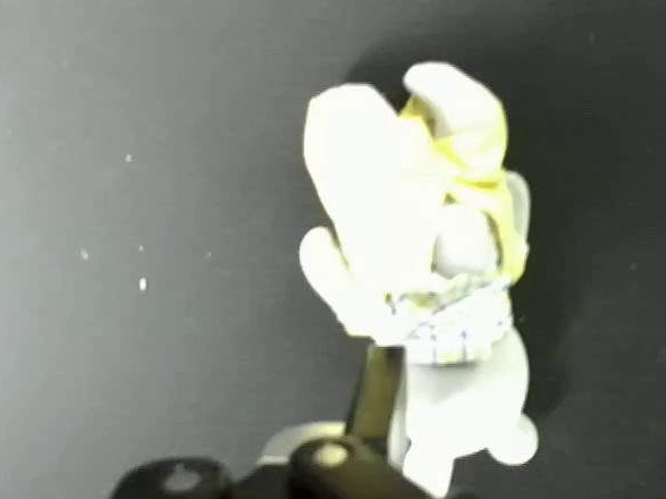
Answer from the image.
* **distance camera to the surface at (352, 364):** 8 inches
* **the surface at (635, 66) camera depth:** 7 inches
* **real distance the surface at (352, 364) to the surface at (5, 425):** 3 inches
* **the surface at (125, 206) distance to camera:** 7 inches
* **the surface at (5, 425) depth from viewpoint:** 8 inches
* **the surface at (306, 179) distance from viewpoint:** 7 inches
